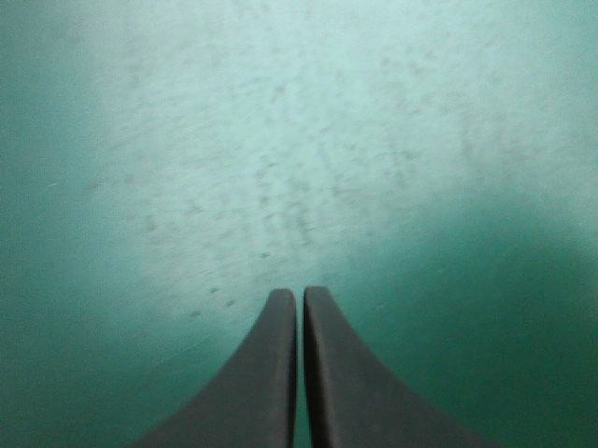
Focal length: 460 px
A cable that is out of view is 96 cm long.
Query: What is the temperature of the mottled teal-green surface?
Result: Can't tell from the photo
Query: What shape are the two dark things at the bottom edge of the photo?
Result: They are long and narrow toward blunt tips.
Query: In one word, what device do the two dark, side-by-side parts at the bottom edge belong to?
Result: Gripper
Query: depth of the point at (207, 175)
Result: 23.3 centimeters.
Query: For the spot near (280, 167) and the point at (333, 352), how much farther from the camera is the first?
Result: 16.0 centimeters.
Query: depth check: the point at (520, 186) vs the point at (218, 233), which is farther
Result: The point at (520, 186).
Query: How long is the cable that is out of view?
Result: 96 cm
